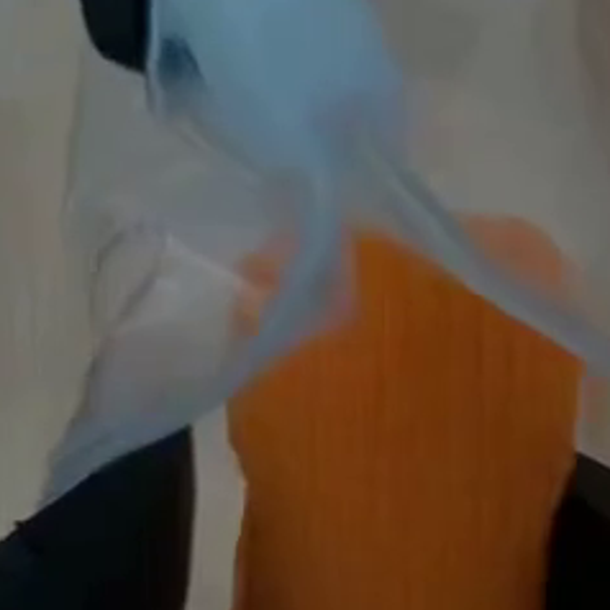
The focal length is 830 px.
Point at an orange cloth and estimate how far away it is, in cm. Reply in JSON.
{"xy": [393, 460], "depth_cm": 8.3}
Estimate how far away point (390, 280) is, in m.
0.08
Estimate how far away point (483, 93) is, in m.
0.21
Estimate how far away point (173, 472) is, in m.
0.09
